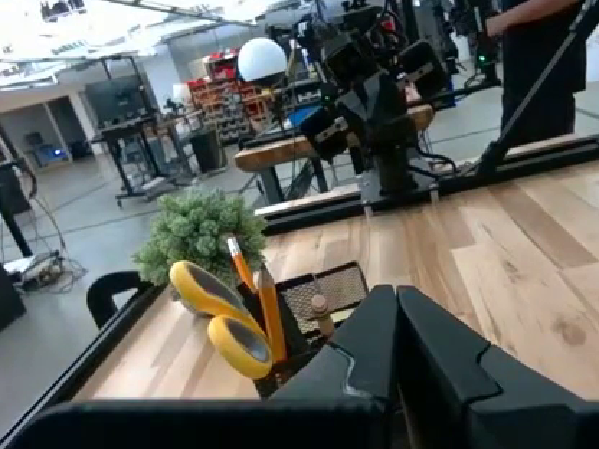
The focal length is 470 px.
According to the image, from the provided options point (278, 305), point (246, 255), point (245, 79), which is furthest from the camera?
point (245, 79)

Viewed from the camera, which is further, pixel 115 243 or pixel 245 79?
pixel 115 243

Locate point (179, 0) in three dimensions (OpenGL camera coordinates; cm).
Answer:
(-112.6, 213.1, -461.5)

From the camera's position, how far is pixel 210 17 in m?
4.642

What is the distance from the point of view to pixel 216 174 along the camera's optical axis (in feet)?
15.972

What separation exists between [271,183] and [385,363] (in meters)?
1.804

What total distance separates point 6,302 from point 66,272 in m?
0.601

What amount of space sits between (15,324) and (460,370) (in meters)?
3.958

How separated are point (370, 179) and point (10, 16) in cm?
507.9

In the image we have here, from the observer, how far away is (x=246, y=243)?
0.535m

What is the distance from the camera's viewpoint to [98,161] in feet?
17.661

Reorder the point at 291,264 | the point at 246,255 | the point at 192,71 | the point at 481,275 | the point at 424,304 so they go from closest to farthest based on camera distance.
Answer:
the point at 424,304 < the point at 481,275 < the point at 246,255 < the point at 291,264 < the point at 192,71

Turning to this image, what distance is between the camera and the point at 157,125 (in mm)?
4880

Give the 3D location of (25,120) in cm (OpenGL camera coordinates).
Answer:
(-265.8, 102.1, -492.8)

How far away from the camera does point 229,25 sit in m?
4.670

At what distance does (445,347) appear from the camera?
7.1 centimetres

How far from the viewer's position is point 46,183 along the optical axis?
5141 mm

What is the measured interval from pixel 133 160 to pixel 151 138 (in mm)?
312

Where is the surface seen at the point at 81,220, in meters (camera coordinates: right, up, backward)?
(-2.003, 0.032, -4.614)

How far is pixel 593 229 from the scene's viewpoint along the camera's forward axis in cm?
48.4

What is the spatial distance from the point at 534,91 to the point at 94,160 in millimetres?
5387

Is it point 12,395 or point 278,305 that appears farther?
point 12,395

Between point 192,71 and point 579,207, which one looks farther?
point 192,71
